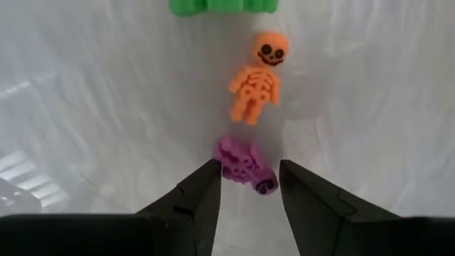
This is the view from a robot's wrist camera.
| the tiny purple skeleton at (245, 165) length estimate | 31 mm |
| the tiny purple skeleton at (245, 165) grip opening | 18 mm |
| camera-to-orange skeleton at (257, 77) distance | 83 mm |
